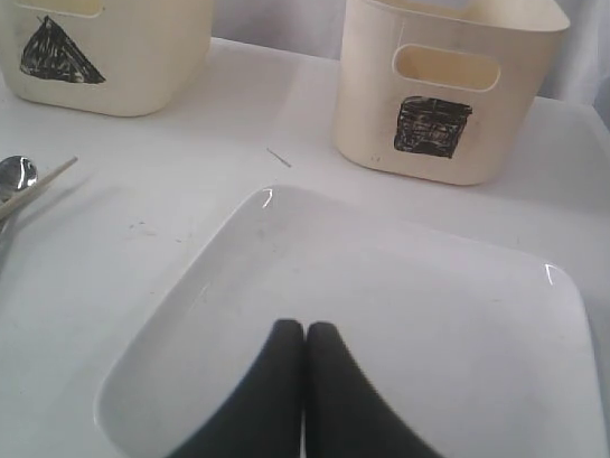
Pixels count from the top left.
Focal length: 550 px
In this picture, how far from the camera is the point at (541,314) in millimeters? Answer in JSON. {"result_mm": 373}
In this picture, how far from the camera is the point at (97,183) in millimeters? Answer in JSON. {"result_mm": 449}
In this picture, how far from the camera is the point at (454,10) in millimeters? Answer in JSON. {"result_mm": 622}
